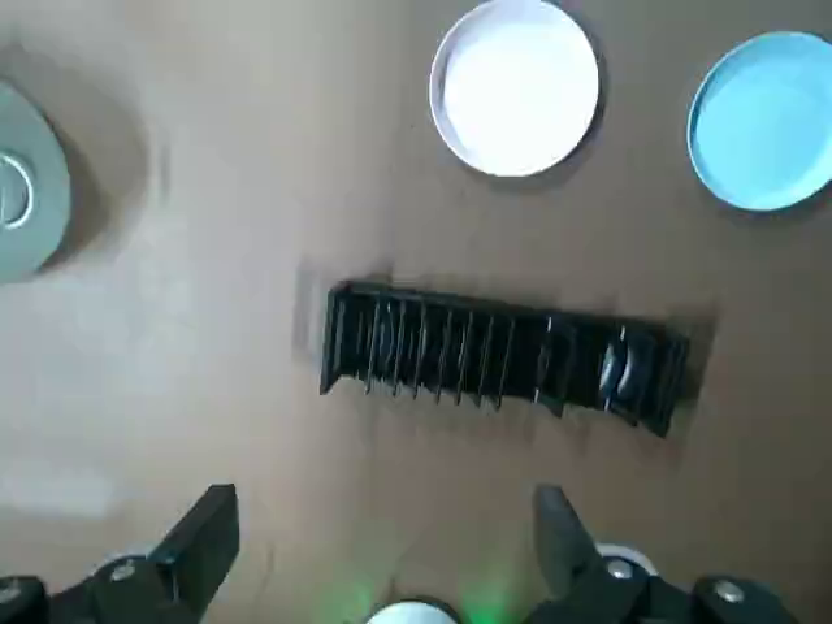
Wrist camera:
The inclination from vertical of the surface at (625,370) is 62°.
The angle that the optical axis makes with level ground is 79°.
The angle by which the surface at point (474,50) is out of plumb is 88°.
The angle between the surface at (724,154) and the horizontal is 1°.
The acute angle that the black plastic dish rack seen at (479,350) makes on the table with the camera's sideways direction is 7°.
